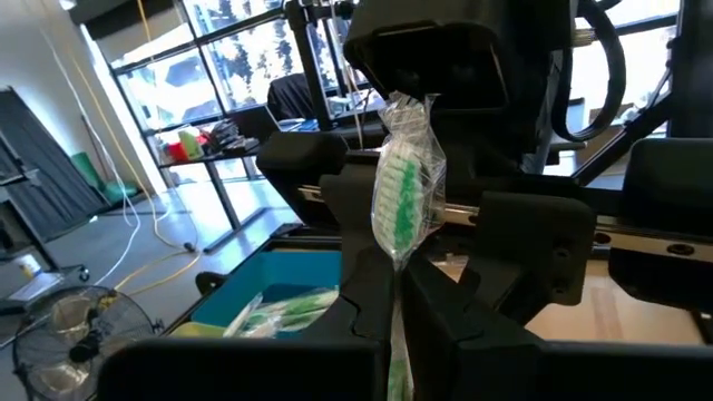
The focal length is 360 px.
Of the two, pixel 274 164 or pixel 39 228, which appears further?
pixel 39 228

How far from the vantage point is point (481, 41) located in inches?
4.06

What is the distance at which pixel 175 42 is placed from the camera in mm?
3928

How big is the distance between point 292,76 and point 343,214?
331.4 centimetres

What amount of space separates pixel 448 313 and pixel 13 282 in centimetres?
413.3

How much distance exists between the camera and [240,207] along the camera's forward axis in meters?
3.868

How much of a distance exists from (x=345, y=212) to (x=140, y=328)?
1885mm

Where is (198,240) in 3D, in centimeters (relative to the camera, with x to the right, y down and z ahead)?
(-150.2, 33.4, 335.4)

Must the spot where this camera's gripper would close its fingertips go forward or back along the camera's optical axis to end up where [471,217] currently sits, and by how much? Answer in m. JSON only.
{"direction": "forward", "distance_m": 0.028}

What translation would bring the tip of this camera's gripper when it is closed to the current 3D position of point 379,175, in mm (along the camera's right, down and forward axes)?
(-5, -27, -7)

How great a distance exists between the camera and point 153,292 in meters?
2.651

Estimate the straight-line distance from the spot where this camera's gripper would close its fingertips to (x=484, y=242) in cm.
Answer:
3.4

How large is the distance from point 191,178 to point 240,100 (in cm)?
111.0

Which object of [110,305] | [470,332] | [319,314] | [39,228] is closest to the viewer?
[470,332]

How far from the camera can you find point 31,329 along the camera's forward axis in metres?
1.686

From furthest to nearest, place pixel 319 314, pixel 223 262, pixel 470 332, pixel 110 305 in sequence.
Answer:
pixel 223 262
pixel 110 305
pixel 319 314
pixel 470 332

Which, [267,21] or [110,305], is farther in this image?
[267,21]

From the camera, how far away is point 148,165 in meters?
4.554

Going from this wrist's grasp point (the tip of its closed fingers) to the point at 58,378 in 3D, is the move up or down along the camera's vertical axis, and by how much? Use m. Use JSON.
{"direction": "down", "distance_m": 0.742}

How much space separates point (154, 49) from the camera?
13.172 feet

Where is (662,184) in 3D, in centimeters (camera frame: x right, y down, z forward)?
(8.3, -0.5, 9.8)

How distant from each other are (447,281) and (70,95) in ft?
17.594

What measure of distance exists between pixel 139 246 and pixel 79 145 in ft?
5.611

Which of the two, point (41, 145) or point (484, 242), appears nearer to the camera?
point (484, 242)

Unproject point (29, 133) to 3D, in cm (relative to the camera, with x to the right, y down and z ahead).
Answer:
(-328.4, -70.8, 354.8)

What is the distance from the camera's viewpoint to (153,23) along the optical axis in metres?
3.903

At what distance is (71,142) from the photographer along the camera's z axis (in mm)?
4114
